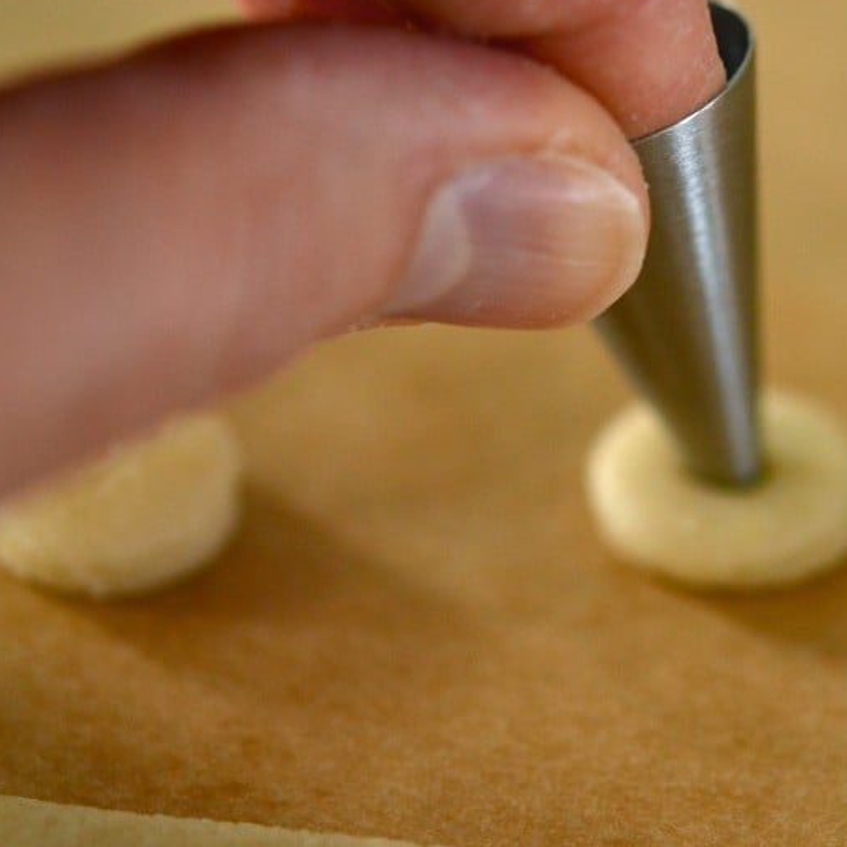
Prompt: How long is the stainless steel nozzle from one end to the other? Reply in plain English.
Response: Maybe 0.029 meters.

Prompt: Estimate the camera's range to the stainless steel nozzle. Reply in plain English.
Response: Depth: 0.140 meters.

